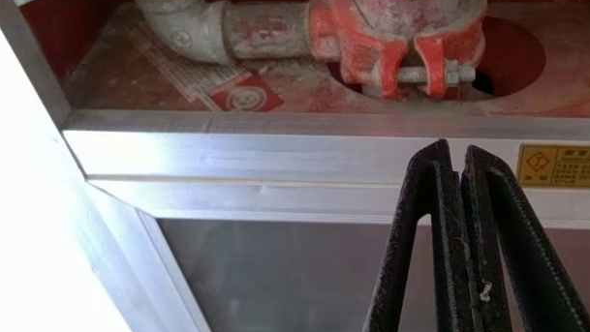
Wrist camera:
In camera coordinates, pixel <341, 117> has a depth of 353 mm.
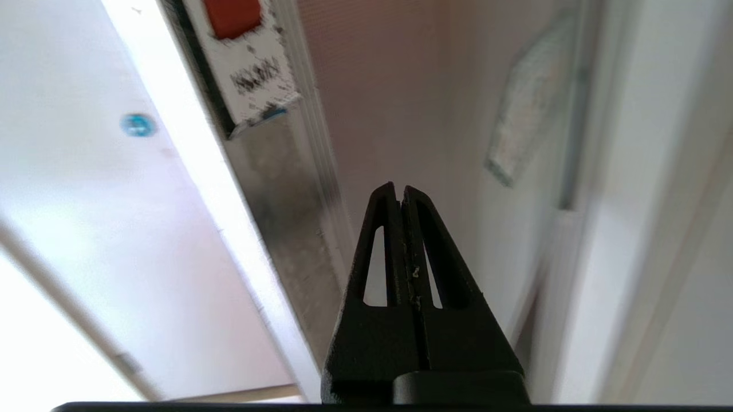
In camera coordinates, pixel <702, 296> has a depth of 498 mm.
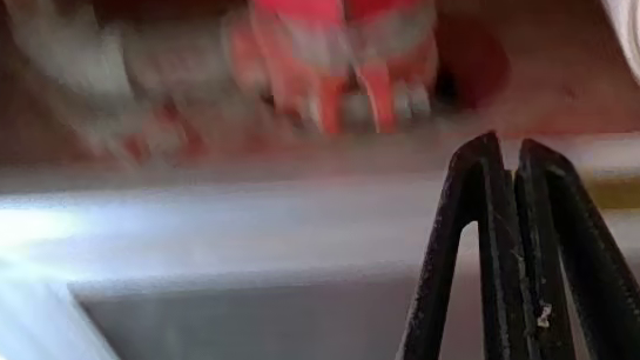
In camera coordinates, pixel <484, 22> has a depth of 445 mm.
